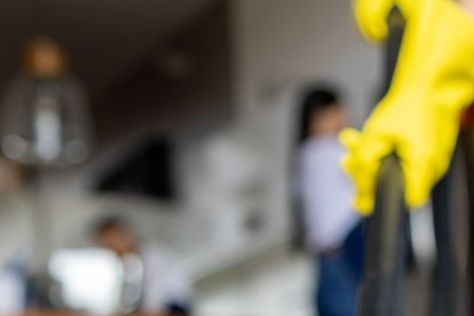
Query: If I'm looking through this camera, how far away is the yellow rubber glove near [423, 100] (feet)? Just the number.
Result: 6.3
